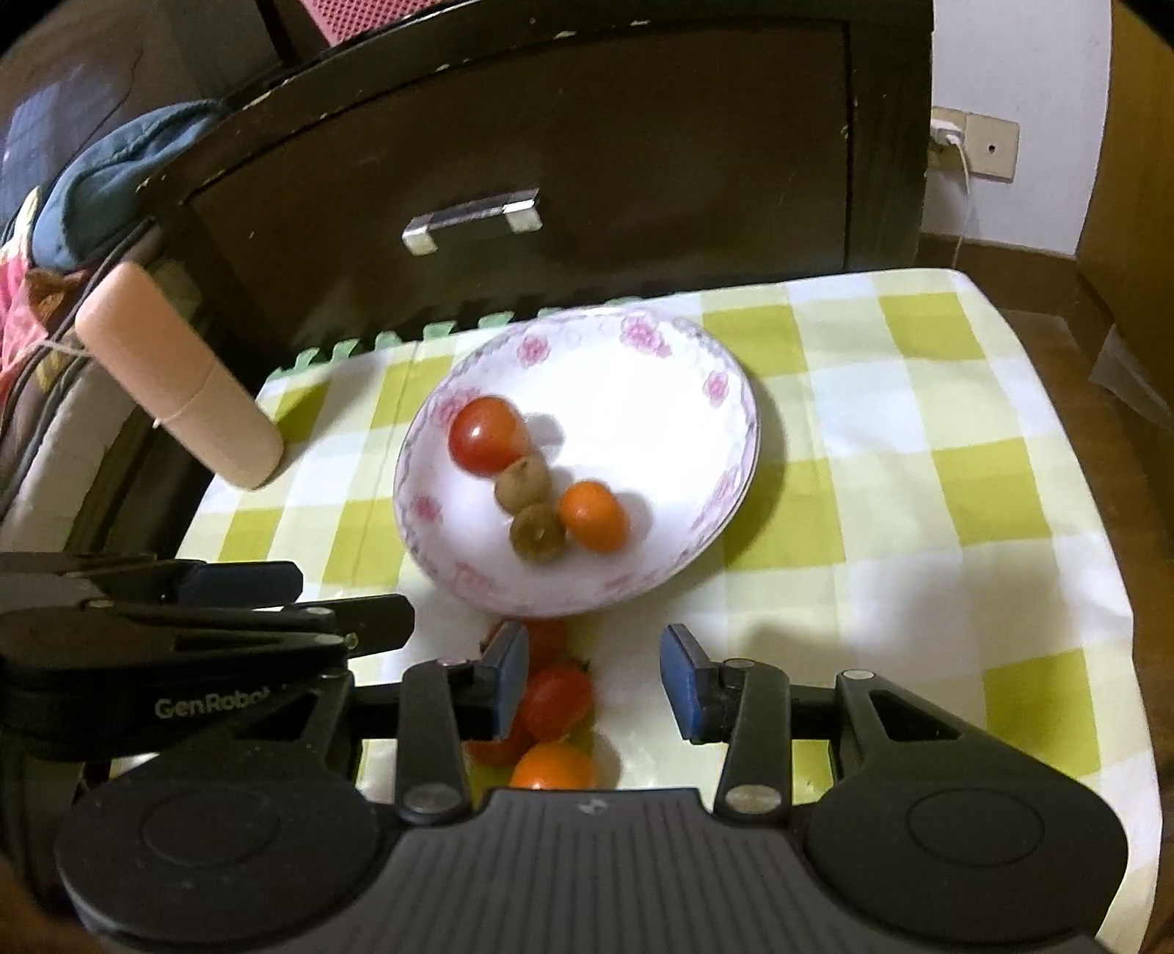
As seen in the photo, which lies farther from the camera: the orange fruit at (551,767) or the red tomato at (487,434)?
The red tomato
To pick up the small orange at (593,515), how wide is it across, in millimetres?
35 millimetres
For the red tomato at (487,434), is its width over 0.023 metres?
Yes
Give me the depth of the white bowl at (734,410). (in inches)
9.7 inches
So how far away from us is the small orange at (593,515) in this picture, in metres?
0.229 metres
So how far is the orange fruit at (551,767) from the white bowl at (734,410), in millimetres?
174 millimetres
